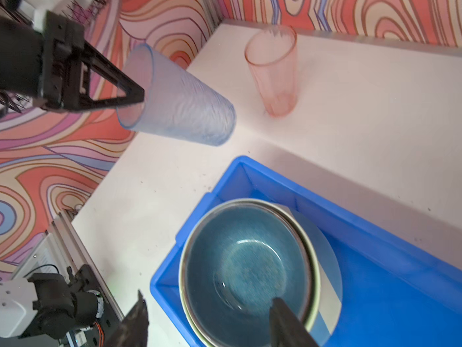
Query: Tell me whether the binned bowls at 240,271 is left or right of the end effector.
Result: right
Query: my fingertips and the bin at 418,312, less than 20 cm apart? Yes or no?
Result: no
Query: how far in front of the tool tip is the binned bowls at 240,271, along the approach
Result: 14.7 cm
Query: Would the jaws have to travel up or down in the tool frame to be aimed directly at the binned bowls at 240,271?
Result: down
